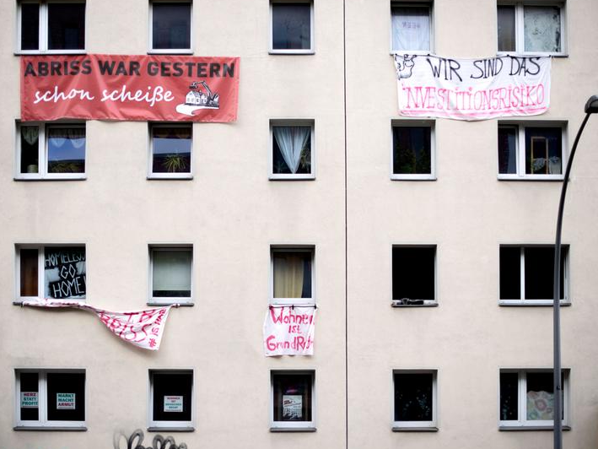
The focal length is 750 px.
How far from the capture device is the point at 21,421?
16.3 meters

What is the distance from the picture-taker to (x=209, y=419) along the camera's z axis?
15.9m

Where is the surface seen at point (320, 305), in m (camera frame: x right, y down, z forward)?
(0.45, 1.73, 16.09)

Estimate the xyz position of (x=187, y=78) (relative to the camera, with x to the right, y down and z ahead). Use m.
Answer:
(-2.44, -3.19, 16.49)

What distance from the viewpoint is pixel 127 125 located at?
16.5 meters

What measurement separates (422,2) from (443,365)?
26.5 ft

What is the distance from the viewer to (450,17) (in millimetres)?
16576

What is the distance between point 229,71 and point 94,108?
306cm

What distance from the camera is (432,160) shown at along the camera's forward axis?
16.6 m

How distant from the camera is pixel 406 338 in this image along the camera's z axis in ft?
52.7

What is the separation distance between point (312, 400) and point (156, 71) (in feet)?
26.1

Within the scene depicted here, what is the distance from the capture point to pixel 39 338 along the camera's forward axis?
16142 mm

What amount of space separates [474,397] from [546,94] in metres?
6.81

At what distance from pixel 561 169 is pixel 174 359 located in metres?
9.50

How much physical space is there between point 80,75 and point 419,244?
326 inches

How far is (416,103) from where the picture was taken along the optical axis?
16.4 m

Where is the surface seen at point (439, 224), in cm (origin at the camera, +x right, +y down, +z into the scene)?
(306, -1, 1625)

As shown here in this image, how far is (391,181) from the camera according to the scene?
16298 mm
